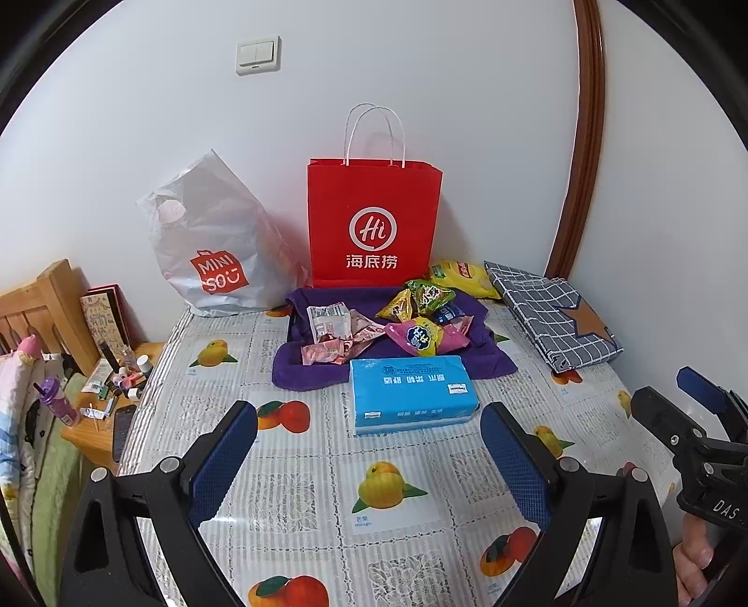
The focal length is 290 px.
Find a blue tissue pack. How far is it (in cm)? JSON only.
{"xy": [398, 395], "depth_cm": 33.4}
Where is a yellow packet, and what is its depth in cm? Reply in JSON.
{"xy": [471, 279], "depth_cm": 61.9}
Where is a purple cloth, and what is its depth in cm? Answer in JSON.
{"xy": [484, 361], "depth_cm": 42.1}
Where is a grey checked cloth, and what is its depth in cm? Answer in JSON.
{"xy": [536, 300], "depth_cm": 61.0}
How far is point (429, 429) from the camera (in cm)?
36.3
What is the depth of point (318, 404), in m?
0.386
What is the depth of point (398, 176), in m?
0.436
